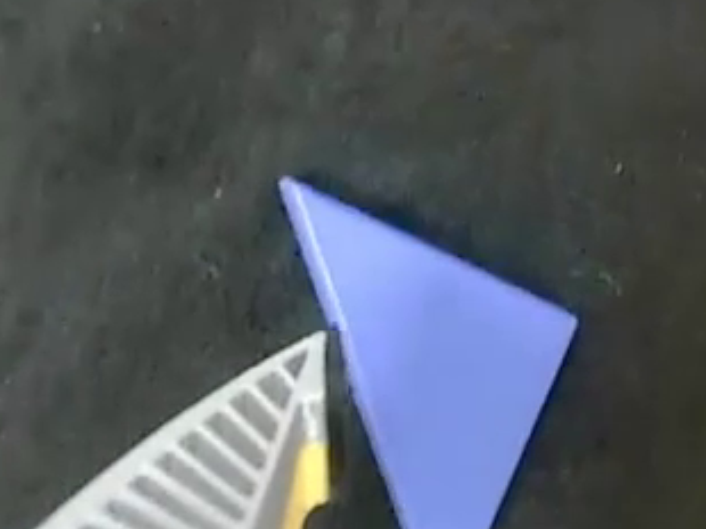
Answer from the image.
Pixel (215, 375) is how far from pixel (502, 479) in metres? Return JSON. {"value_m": 0.046}
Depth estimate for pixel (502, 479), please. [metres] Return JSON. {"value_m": 0.157}
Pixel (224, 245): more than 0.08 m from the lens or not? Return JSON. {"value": true}
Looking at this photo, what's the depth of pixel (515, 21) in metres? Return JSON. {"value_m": 0.152}
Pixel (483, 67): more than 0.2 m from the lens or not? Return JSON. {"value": false}
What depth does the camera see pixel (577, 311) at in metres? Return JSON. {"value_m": 0.158}
